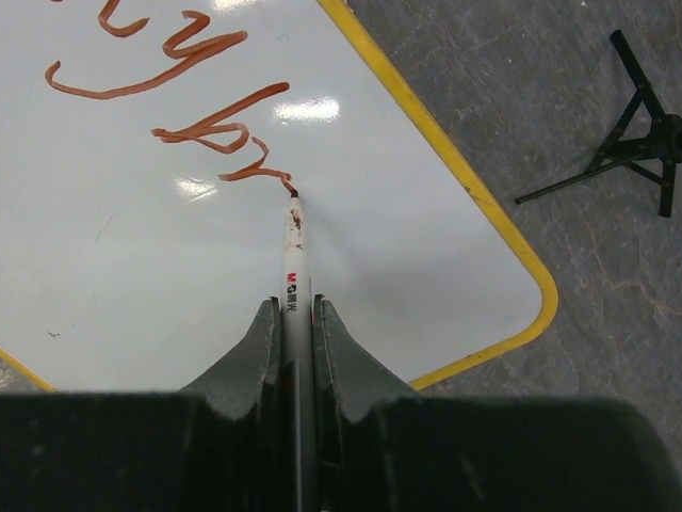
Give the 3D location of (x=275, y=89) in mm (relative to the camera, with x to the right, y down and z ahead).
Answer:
(-23, -59, 161)

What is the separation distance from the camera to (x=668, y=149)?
0.39 m

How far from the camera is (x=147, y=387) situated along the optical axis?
263 mm

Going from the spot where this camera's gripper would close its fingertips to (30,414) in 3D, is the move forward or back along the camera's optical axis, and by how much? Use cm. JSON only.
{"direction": "back", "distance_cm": 11.7}

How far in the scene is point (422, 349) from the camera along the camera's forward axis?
21.7cm

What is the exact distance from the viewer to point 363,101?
15.9cm

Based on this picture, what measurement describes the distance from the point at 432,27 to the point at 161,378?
335 mm

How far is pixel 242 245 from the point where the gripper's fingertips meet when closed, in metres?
0.06

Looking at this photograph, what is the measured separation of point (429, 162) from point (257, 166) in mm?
65

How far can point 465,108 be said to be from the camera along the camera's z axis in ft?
1.31

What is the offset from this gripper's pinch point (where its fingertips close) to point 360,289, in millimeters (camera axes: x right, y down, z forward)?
(21, -3, 54)

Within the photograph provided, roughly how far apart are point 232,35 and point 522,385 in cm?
41.3

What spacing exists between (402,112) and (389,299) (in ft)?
0.27

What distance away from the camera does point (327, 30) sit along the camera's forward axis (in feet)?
0.49

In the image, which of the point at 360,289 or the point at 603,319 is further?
the point at 603,319

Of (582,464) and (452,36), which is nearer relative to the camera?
(582,464)

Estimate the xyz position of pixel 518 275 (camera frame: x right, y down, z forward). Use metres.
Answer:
(0.070, 0.008, 0.188)

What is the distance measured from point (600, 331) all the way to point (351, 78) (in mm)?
434

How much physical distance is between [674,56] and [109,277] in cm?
55.3

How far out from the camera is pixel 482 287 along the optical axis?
194mm

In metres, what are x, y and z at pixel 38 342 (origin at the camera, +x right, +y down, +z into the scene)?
(-0.176, 0.051, 0.254)

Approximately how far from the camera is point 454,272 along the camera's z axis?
0.19 meters

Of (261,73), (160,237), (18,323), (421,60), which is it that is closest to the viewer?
(261,73)

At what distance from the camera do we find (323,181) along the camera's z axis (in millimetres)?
178

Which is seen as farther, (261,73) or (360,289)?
(360,289)

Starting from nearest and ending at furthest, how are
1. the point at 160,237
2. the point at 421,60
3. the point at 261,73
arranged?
the point at 261,73, the point at 160,237, the point at 421,60

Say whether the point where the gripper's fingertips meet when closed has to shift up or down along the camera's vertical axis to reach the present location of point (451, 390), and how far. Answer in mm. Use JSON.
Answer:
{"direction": "down", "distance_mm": 104}
